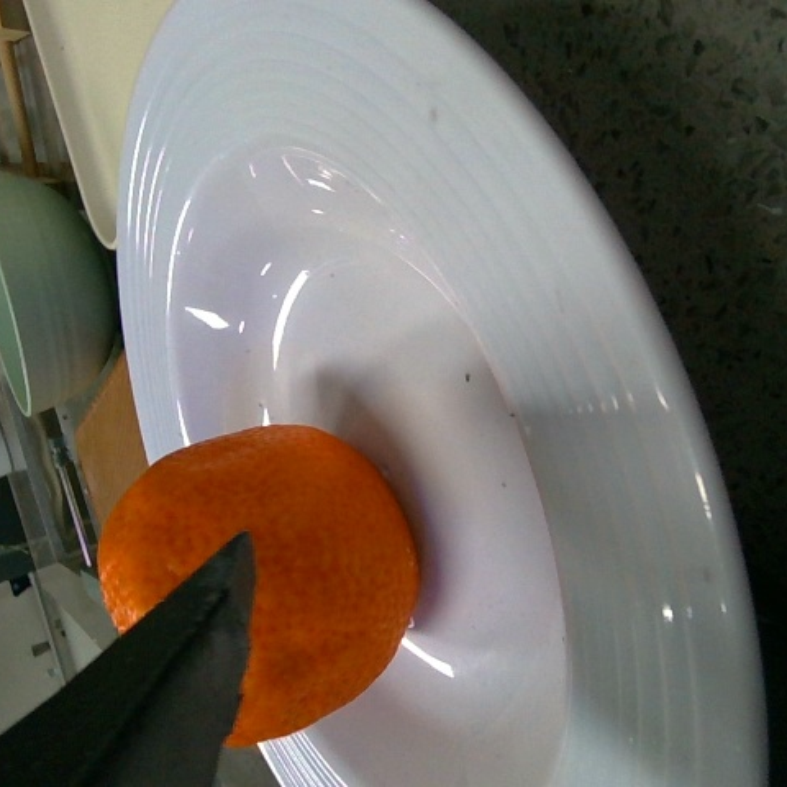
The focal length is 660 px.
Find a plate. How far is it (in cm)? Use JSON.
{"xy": [366, 253], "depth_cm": 14.0}
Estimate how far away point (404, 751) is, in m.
0.16
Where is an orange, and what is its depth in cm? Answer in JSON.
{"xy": [338, 577], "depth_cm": 13.4}
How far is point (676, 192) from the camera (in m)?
0.09
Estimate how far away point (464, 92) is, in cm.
6.9
